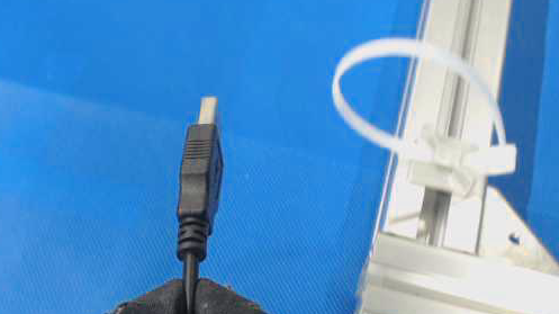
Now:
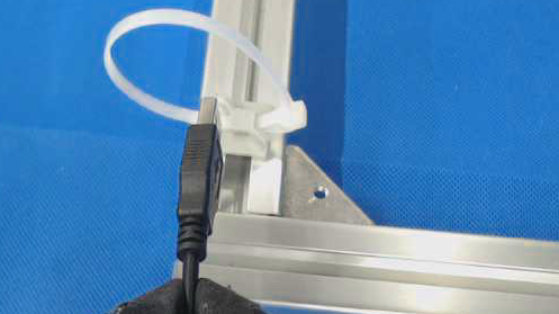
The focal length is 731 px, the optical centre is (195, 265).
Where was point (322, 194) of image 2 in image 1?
[517, 239]
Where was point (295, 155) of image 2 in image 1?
[492, 198]
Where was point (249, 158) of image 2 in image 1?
[447, 193]
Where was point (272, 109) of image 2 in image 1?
[477, 149]
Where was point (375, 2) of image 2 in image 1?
out of view
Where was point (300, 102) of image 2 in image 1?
[512, 147]
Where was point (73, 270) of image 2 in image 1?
[249, 275]
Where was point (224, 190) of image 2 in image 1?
[417, 221]
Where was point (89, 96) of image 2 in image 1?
[279, 109]
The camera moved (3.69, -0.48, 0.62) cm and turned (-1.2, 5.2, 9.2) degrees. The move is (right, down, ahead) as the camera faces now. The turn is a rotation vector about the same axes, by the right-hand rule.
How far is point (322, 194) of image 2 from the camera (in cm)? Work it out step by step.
Match in image 1: (517, 239)
Lens distortion: small
Corrected for the turn = (517, 239) rotated by (1.2, -5.2, -9.2) degrees = (432, 181)
Shift in x = 432 − 322 = 110 px
Pixels from centre = 432 − 195 = 237 px
Depth = (focal length × move right − pixels from centre × move ahead) ÷ shift = (731 × 3.69 − 237 × 0.62) ÷ 110 = (2697.39 − 146.94) ÷ 110 = 2550.45 ÷ 110 = 23.2 cm
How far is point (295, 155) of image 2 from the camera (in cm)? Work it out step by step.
Match in image 1: (492, 198)
Lens distortion: small
Corrected for the turn = (492, 198) rotated by (1.2, -5.2, -9.2) degrees = (403, 145)
Shift in x = 403 − 295 = 108 px
Pixels from centre = 403 − 195 = 208 px
Depth = (focal length × move right − pixels from centre × move ahead) ÷ shift = (731 × 3.69 − 208 × 0.62) ÷ 108 = (2697.39 − 128.96) ÷ 108 = 2568.43 ÷ 108 = 23.8 cm
